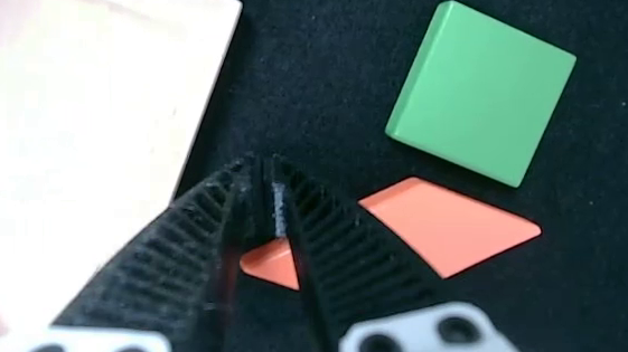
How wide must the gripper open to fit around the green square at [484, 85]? That'd be about 3.6 cm.
